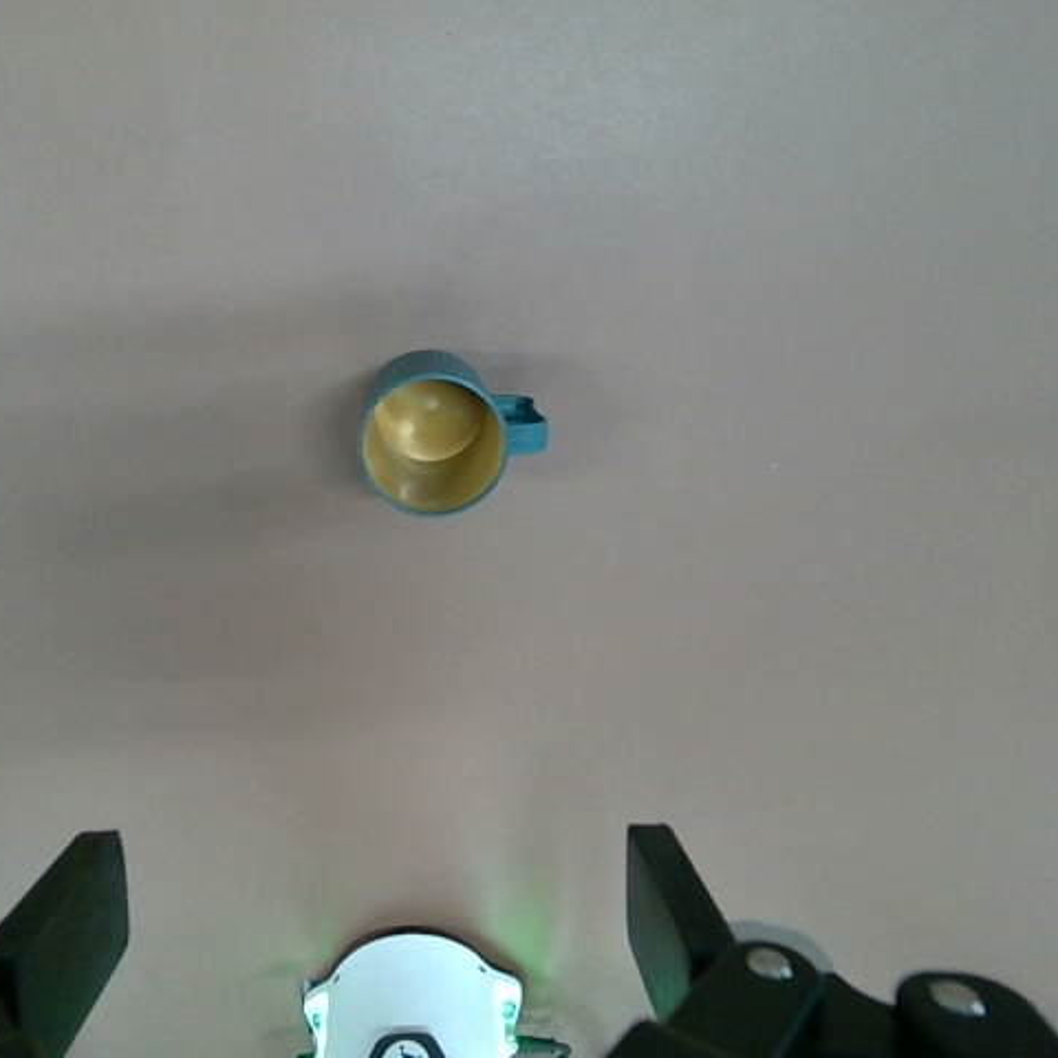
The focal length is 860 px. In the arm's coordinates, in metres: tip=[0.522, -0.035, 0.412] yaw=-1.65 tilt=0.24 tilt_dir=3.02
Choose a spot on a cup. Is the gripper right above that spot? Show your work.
Cup: pixel (439, 435)
Spot straight below the gripper: (415, 401)
Gap right in the picture ≈ 0.016 m
Gap up in the picture ≈ -0.023 m
Picture right, in the arm's axes = (cos(yaw), sin(yaw)) = (cos(-1.65), sin(-1.65)) = (-0.079, -0.997)
Picture up, in the arm's axes = (-sin(yaw), cos(yaw)) = (0.997, -0.079)
Move = gap right · picture right + gap up · picture up = 0.016 · (-0.079, -0.997) + (-0.023) · (0.997, -0.079) = (-0.024, -0.014) m
Target = tip + move = (0.522, -0.035) + (-0.024, -0.014) = (0.498, -0.049) m
Length of the move = √((-0.024)² + (-0.014)²) = 0.028 m
Lined up (within 0.02 m)? 0.028 ≥ 0.02, so no
